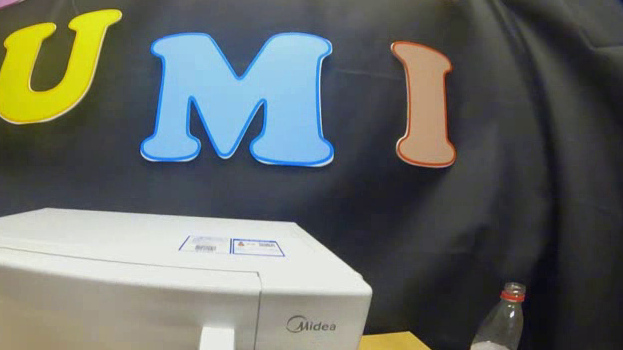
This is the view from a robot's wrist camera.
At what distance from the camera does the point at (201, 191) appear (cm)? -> 52.8 cm
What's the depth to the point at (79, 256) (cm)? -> 15.2 cm
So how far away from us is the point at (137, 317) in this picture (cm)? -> 14.2 cm
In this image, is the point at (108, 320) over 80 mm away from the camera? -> yes
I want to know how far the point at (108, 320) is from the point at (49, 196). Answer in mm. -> 497 mm
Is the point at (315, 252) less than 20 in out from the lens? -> yes
